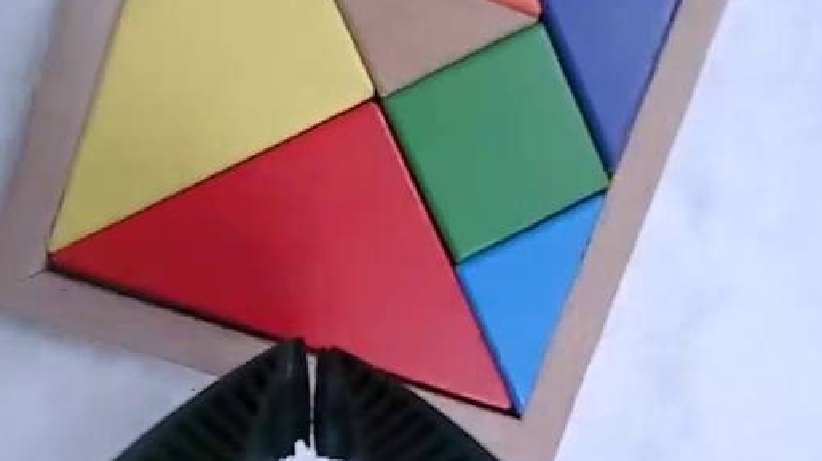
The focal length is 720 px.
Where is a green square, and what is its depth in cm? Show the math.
Pixel: (492, 137)
Endpoints: (460, 60), (535, 222)
Size in the image = √((535 − 460)² + (222 − 60)²) = 179 px
True size ≈ 3.7 cm
Distance from the camera = focal length × true size / size in the image = 720 × 3.7 / 179 = 14.9 cm
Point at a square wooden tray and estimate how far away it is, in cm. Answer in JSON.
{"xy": [61, 98], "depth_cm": 14.4}
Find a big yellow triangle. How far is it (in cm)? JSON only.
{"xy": [211, 66], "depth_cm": 14.5}
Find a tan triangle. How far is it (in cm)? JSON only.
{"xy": [404, 24], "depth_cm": 14.7}
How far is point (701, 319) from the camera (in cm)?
16.1
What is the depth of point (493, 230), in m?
0.151
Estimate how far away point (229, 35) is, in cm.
14.5
